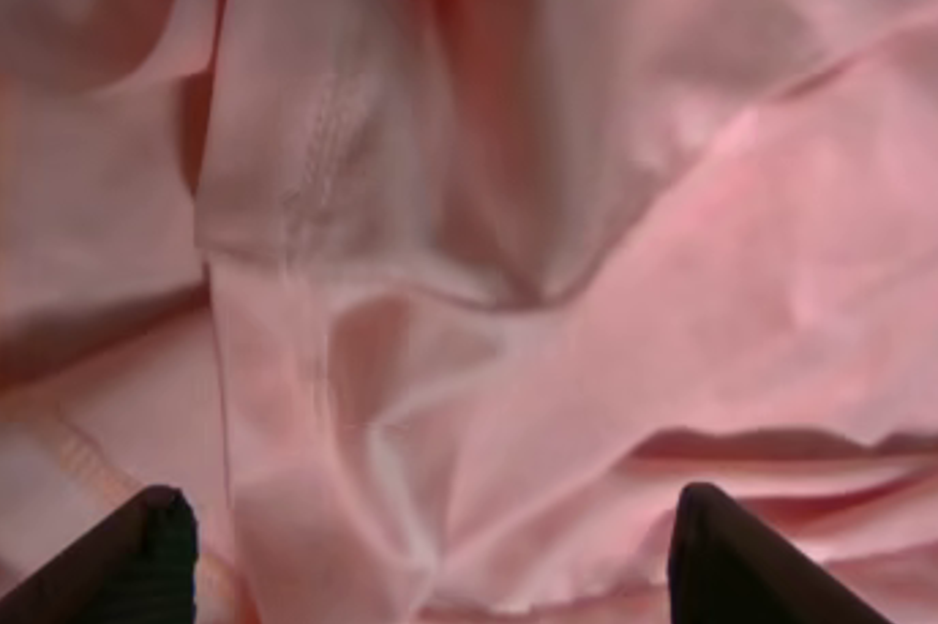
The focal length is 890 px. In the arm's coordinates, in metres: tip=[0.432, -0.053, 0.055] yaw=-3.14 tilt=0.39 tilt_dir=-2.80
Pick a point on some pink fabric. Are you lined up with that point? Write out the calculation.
Pink fabric: at (497, 173)
Where the gripper would land: (292, 329)
Offset right in the image ≈ 0.031 m
Offset up in the image ≈ 0.025 m
Image right, in the arm's axes = (cos(yaw), sin(yaw)) = (cos(-3.14), sin(-3.14)) = (-1.000, -0.002)
Image up, in the arm's axes = (-sin(yaw), cos(yaw)) = (0.002, -1.000)
Move = offset right × image right + offset up × image up = 0.031 × (-1.000, -0.002) + 0.025 × (0.002, -1.000) = (-0.031, -0.025) m
Target = tip + move = (0.432, -0.053) + (-0.031, -0.025) = (0.401, -0.078) m
Length of the move = √((-0.031)² + (-0.025)²) = 0.040 m
Lined up (within 0.02 m)? 0.040 ≥ 0.02, so no
